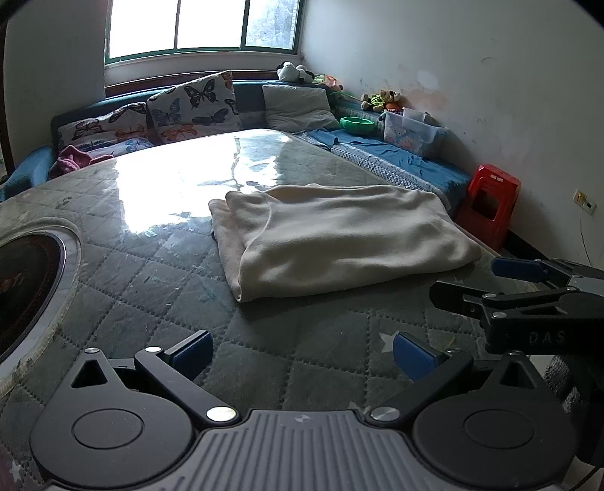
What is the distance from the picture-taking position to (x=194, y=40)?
1.903m

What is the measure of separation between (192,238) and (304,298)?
141 millimetres

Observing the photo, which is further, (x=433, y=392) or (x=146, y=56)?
(x=146, y=56)

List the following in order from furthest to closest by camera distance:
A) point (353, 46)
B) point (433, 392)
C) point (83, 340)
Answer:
1. point (353, 46)
2. point (83, 340)
3. point (433, 392)

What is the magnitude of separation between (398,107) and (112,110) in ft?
6.982

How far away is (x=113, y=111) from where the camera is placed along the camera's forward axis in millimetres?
1264

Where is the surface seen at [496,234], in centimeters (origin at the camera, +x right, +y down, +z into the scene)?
(119.9, -18.4, 143.3)

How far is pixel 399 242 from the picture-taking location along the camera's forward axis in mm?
258

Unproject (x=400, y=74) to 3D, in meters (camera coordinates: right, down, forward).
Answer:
(0.798, -1.559, 1.826)

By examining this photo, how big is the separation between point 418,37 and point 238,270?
2.407m

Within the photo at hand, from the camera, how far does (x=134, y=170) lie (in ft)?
1.401

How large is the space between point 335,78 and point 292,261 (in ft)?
9.352

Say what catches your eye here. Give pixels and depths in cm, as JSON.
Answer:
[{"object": "quilted grey-green table cover", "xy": [151, 287], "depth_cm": 21.8}, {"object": "red stool", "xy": [491, 204], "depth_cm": 145.2}, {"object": "cream fleece garment", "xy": [340, 238], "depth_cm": 24.4}]

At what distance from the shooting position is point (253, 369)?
0.165m

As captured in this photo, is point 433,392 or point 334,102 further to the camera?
point 334,102

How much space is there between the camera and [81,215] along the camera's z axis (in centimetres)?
30.3

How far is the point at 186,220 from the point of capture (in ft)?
1.004

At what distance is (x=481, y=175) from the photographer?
1381mm
